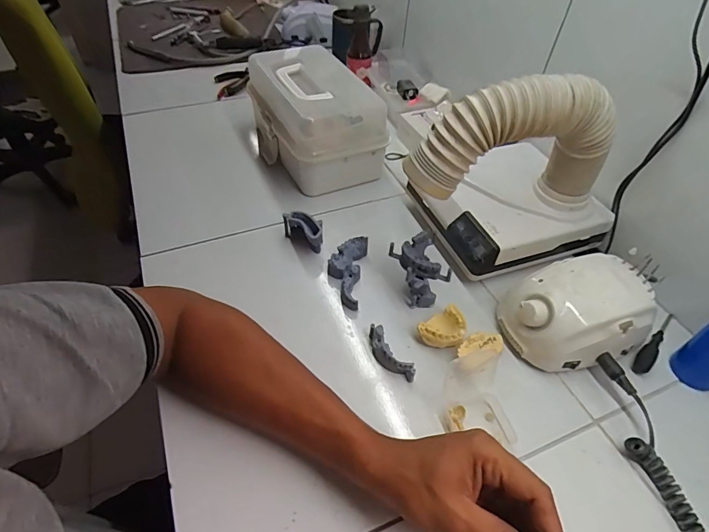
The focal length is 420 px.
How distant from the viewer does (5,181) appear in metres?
1.41

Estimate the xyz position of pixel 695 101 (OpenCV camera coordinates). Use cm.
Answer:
(34.9, -16.9, 43.2)

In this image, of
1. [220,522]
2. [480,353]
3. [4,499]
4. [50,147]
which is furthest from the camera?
[50,147]

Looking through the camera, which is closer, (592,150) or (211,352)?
(211,352)

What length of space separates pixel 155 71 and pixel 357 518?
854 mm

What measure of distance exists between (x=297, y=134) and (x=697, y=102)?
452 millimetres

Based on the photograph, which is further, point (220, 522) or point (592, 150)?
point (592, 150)

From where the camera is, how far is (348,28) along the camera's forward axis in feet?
2.83

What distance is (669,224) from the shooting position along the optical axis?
521 mm

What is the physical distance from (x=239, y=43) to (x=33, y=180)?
108.6cm

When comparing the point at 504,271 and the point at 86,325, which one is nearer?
the point at 86,325

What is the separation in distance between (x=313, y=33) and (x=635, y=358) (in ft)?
2.95

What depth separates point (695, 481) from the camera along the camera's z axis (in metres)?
0.39

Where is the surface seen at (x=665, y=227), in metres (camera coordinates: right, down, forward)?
(0.389, -0.048, 0.525)

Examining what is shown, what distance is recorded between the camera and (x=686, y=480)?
38.7cm

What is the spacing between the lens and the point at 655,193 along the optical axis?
51.1 centimetres

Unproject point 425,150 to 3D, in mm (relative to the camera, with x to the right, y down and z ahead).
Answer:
(74, -120, 433)

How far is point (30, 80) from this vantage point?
843mm

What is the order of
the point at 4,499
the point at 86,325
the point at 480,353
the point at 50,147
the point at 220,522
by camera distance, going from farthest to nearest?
the point at 50,147, the point at 480,353, the point at 220,522, the point at 86,325, the point at 4,499

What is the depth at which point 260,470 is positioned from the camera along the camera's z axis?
0.37m

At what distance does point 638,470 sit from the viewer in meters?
0.39

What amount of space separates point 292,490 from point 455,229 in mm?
354

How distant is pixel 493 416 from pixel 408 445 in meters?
0.12
